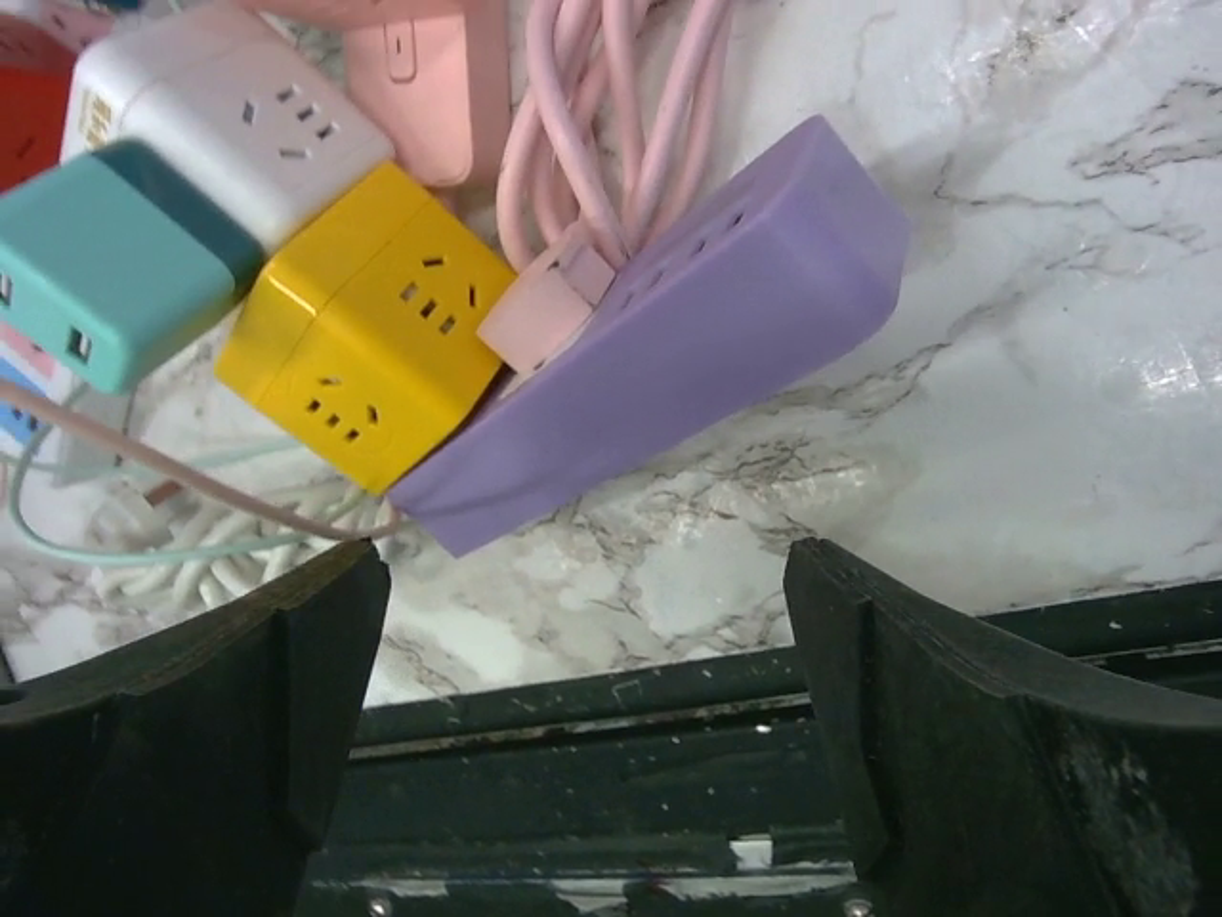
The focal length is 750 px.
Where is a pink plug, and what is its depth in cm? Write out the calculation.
Location: (545, 306)
Endpoints: (499, 353), (598, 255)
Size in pixels = sqrt((598 - 499)^2 + (353 - 255)^2) = 139 px
Actual size: about 3.7 cm
Distance from the camera = focal length * actual size / size in pixels = 750 * 3.7 / 139 = 20.0 cm
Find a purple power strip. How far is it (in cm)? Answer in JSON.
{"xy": [736, 287], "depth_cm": 14.7}
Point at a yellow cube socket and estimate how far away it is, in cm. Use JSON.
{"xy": [363, 325], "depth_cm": 18.2}
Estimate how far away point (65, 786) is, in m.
0.06
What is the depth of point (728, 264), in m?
0.14
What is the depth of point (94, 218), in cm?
15.7
